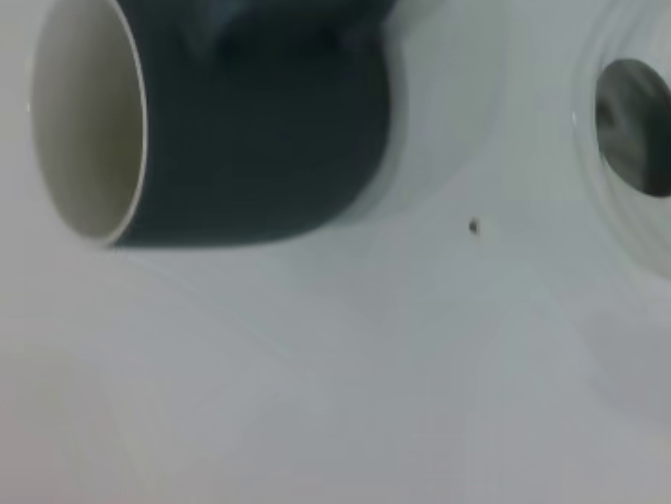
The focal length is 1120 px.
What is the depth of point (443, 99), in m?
0.338
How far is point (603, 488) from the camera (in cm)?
30.1
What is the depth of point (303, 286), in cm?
39.9
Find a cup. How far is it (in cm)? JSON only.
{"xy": [210, 93], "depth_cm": 30.6}
